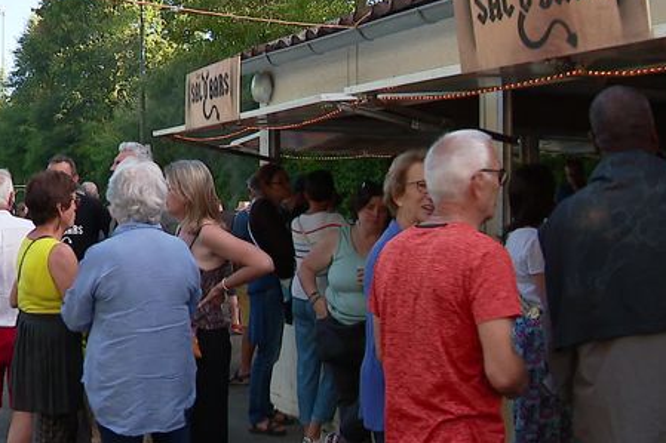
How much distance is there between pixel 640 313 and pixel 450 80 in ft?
5.40

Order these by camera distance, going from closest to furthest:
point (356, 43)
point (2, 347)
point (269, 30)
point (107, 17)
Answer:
point (2, 347)
point (356, 43)
point (269, 30)
point (107, 17)

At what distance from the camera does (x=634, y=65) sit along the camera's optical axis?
3434 mm

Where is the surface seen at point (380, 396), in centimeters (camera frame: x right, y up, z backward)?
(16, -61, -300)

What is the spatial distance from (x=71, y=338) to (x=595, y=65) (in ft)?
8.17

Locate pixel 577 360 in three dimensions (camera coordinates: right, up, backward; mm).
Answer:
(704, -401, -2501)

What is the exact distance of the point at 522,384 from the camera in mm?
2209

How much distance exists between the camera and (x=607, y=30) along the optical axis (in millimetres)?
2765

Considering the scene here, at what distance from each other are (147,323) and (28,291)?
0.89 meters

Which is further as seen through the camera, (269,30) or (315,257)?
(269,30)

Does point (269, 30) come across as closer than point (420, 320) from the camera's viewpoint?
No

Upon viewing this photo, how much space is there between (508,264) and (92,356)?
5.56 feet

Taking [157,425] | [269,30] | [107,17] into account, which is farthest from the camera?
[107,17]

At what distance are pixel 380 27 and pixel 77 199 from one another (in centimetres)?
224

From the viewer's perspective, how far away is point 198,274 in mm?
3350

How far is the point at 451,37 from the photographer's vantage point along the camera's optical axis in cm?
530

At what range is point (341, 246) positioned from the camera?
172 inches

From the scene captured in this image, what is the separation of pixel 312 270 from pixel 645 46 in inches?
84.9

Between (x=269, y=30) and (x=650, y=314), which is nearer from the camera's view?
(x=650, y=314)

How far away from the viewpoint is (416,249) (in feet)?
7.63

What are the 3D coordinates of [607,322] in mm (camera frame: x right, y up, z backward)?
(745, -274, -2362)

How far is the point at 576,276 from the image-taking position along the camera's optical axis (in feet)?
7.97

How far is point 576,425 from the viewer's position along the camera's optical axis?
2.52m
